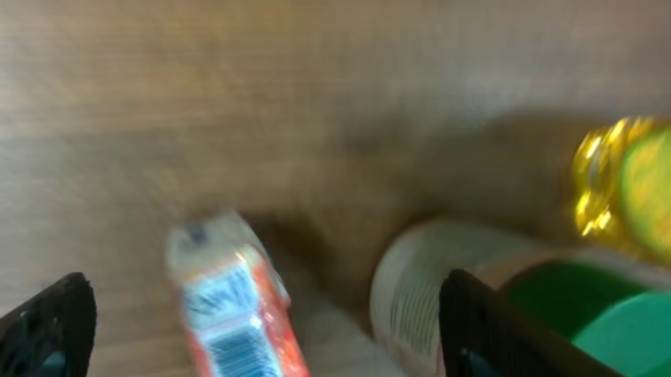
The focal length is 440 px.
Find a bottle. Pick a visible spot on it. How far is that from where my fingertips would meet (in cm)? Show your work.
Where the fingertips would meet: pixel (266, 296), depth ≈ 9.5 cm
Bottle: pixel (636, 166), depth ≈ 16.8 cm
Ahead = object depth - fingertip depth = 16.8 - 9.5 = 7.3 cm
Right of the fingertips ≈ 14.3 cm
Down from the fingertips ≈ -2.4 cm
Straight-line distance = √(ahead² + right² + down²) = √(7.3² + 14.3² + (-2.4)²) = 16.2 cm
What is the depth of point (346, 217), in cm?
17.2
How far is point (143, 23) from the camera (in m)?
0.151
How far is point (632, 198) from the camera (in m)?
0.170
